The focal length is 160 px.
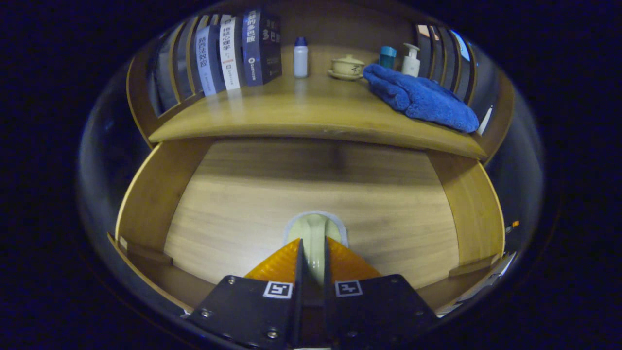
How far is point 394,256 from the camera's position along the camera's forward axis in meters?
0.169

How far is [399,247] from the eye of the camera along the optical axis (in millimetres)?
176

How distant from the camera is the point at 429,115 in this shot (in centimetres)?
14.3

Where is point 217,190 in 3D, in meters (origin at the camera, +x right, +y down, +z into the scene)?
(-0.159, 0.016, 0.226)

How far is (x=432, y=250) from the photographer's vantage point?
0.168 meters

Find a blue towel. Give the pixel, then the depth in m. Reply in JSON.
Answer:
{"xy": [420, 97], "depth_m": 0.131}

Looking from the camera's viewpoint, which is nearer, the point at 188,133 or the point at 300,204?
the point at 188,133

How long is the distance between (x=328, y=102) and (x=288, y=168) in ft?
0.441

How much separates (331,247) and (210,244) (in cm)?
17.1

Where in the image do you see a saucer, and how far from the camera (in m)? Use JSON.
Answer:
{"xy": [346, 77], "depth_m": 0.269}

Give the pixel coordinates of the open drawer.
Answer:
(160, 194)

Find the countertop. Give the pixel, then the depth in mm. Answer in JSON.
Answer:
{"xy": [301, 109], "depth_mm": 154}

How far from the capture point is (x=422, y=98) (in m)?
0.130

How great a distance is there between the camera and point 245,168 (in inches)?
10.04

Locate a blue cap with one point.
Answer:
[301, 42]

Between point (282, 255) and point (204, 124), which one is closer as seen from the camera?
point (282, 255)

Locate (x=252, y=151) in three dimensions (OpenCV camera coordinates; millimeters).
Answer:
(-118, -66, 282)

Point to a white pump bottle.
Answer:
(411, 60)

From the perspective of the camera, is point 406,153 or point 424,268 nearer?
point 424,268

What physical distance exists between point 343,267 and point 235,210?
7.00 inches

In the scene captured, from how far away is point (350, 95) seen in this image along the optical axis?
199mm

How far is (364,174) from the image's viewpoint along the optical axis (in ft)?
0.828

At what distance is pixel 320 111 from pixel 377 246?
0.199 meters
